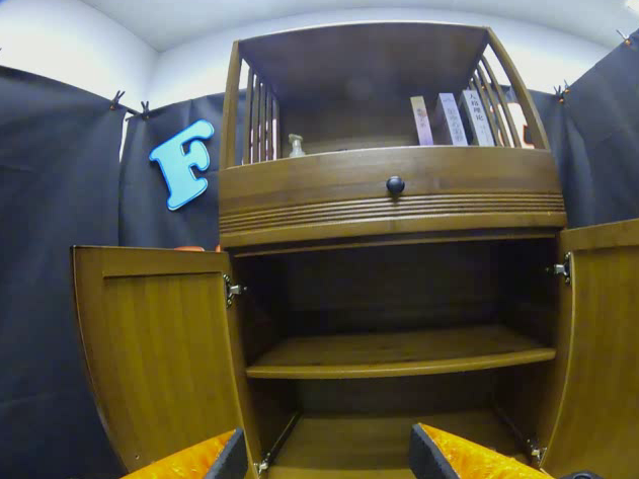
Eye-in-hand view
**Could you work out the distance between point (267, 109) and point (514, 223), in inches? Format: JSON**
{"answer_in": 24.6}

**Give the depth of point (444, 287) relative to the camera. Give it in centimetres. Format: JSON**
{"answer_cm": 71.6}

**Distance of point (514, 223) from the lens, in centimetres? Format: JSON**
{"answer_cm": 40.9}

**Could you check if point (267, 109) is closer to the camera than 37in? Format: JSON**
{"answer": true}

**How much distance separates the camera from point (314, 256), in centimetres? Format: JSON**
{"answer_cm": 76.9}

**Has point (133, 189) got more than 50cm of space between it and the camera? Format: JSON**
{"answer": true}

